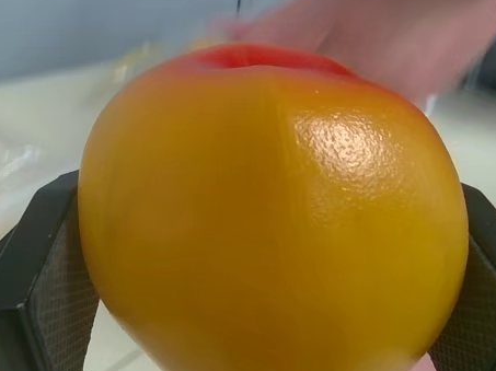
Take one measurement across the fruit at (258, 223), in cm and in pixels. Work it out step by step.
Actual size ≈ 6.2 cm
Edges: (79, 223), (468, 223)
Apparent size = 468 - 79 = 389 px
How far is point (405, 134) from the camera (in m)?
0.06
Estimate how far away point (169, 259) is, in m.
0.06
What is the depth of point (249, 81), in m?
0.06
